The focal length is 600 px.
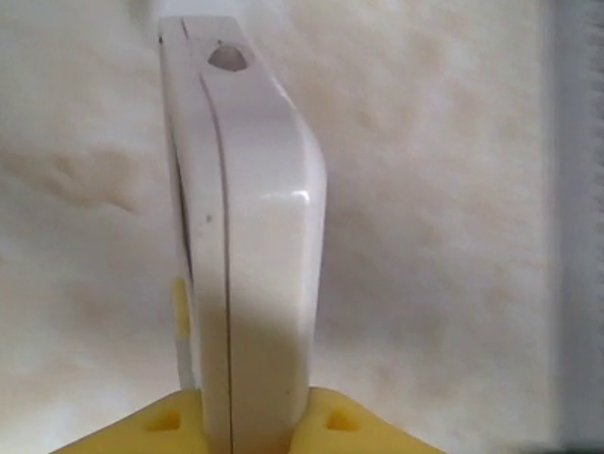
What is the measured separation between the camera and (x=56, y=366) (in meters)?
0.22

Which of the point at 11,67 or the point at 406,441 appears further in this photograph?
the point at 11,67

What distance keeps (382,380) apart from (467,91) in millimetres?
280

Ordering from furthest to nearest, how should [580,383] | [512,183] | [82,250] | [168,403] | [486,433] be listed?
[580,383] > [512,183] > [486,433] > [82,250] > [168,403]

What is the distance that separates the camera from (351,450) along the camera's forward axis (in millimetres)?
75

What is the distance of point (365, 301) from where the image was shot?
0.40 meters

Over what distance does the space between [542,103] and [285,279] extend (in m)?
0.72

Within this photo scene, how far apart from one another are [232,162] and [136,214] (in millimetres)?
206

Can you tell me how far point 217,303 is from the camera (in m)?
0.07

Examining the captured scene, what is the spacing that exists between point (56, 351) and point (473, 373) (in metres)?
0.39

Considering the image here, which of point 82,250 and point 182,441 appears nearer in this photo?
point 182,441

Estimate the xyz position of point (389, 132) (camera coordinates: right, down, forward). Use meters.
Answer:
(0.062, -0.068, 0.433)

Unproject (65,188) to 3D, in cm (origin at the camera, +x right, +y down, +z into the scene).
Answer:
(-9.4, -1.5, 22.9)

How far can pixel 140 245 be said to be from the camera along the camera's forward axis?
0.842 ft

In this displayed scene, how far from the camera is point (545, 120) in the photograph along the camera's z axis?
72.2 cm

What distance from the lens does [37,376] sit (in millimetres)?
216

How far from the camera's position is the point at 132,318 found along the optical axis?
0.826 ft

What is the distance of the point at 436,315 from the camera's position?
1.557 ft

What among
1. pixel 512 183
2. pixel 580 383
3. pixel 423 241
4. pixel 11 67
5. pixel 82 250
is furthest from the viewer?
pixel 580 383

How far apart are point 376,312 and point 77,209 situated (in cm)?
23.0

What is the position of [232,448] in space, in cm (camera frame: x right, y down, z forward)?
(-0.9, 2.8, 7.6)

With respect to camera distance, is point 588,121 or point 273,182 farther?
point 588,121
